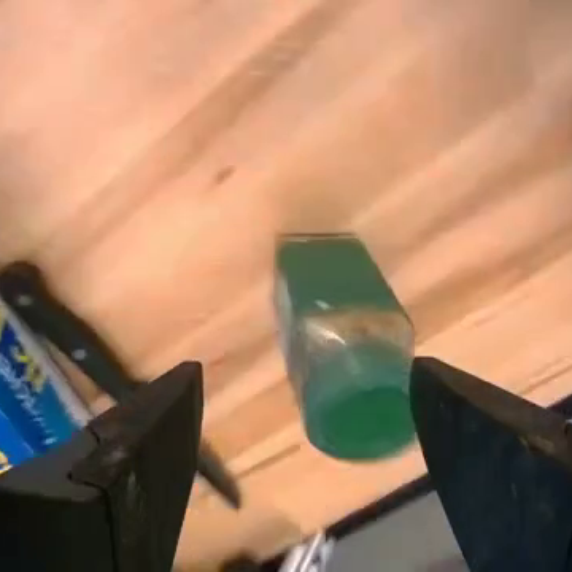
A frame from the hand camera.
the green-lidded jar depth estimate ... 180 millimetres
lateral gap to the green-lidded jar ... right: 21 millimetres
